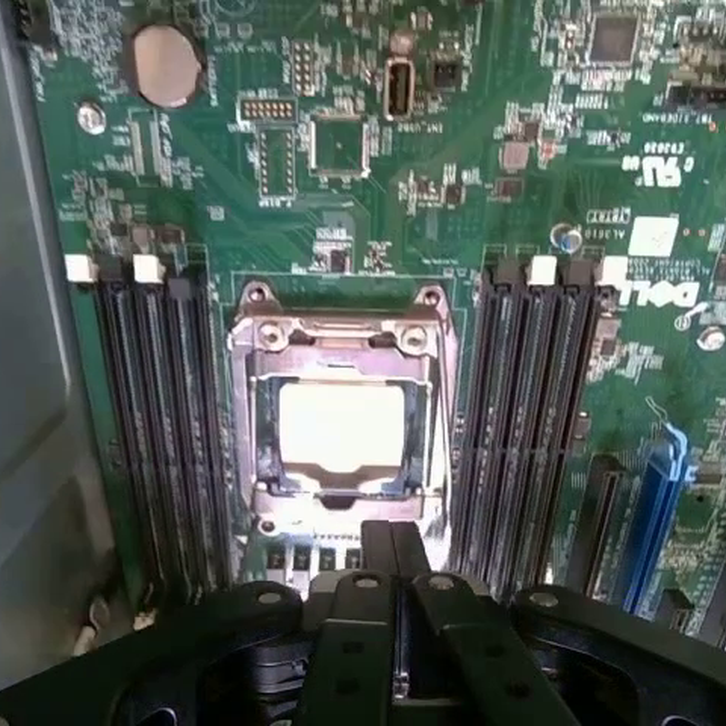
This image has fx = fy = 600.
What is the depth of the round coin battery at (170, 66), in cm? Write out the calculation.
Real size ≈ 1.8 cm
Opposite edges: (134, 70), (201, 63)
Apparent size = sqrt((201 - 134)^2 + (70 - 63)^2) = 67 px
Depth = focal length * real size / apparent size = 600 * 1.8 / 67 = 16.1 cm
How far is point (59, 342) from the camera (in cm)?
19.5
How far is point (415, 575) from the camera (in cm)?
11.7
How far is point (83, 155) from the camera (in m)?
0.18
